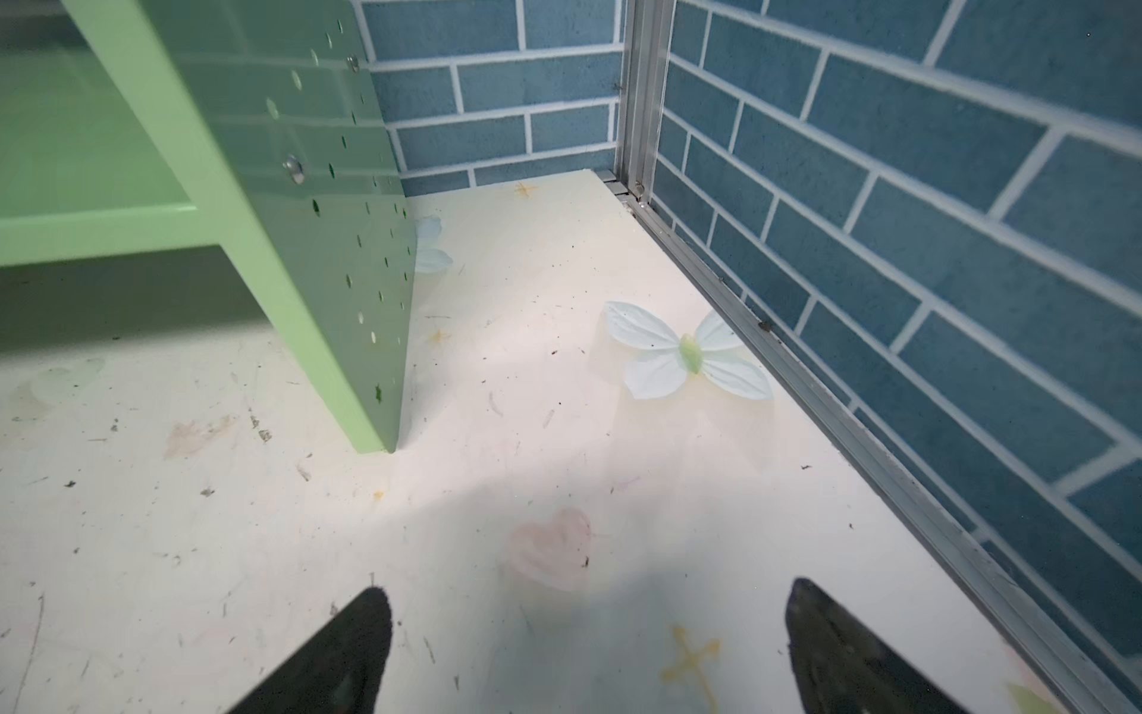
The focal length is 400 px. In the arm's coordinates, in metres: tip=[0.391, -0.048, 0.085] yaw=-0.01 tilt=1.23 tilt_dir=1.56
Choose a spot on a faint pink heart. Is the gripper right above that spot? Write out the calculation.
Faint pink heart: at (551, 548)
Going straight down, the gripper lands at: (576, 671)
Error right in the picture ≈ -0.010 m
Error up in the picture ≈ 0.042 m
Picture right, in the arm's axes = (cos(yaw), sin(yaw)) = (cos(-0.01), sin(-0.01)) = (1.000, -0.010)
Picture up, in the arm's axes = (-sin(yaw), cos(yaw)) = (0.010, 1.000)
Move = error right · picture right + error up · picture up = -0.010 · (1.000, -0.010) + 0.042 · (0.010, 1.000) = (-0.010, 0.042) m
Goal = tip + move = (0.391, -0.048) + (-0.010, 0.042) = (0.381, -0.006) m
Length of the move = √((-0.010)² + 0.042²) = 0.043 m
Lined up (within 0.02 m)? 0.043 ≥ 0.02, so no
